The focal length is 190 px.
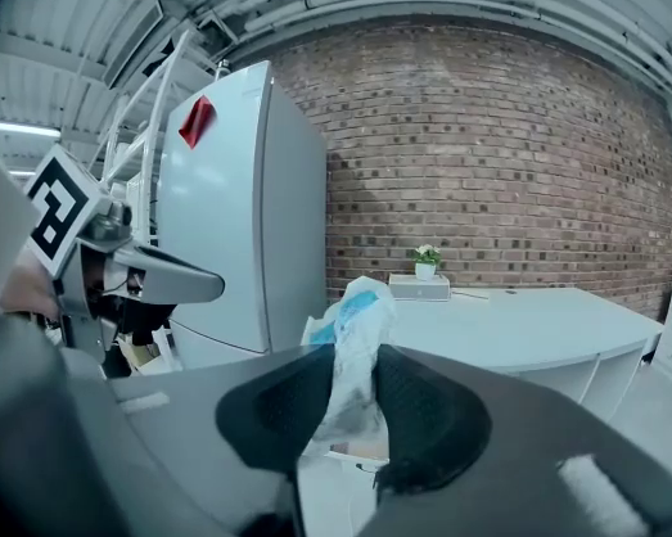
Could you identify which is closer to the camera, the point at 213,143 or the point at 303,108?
the point at 213,143

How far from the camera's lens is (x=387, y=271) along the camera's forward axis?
95.5cm

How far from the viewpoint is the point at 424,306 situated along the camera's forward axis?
65.6 cm

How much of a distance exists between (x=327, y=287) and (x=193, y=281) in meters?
0.949

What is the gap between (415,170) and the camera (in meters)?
0.819

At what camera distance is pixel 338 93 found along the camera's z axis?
859mm

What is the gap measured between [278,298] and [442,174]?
2.927ft

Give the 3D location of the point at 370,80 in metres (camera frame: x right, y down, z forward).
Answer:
(0.166, -1.044, 0.787)

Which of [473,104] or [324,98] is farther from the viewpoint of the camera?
[324,98]

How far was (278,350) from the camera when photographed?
59.3 centimetres

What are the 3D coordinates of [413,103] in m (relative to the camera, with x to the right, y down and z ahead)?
(0.381, -0.851, 0.748)

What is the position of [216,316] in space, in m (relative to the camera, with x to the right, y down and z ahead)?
(-0.361, 0.149, 0.548)

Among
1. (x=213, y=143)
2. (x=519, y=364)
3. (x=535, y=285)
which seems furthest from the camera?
(x=535, y=285)

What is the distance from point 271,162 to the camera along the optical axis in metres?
0.491

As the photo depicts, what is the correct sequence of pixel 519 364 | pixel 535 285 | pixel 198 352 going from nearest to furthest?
pixel 519 364 < pixel 198 352 < pixel 535 285

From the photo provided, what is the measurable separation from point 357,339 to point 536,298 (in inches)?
38.16

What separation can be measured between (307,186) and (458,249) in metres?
0.745

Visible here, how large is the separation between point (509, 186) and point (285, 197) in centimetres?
101.5

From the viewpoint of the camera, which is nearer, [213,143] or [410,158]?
[213,143]

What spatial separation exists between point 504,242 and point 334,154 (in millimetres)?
984

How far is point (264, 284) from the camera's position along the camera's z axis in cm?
51.8

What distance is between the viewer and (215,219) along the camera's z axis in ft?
1.590

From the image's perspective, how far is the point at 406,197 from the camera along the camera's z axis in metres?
0.860
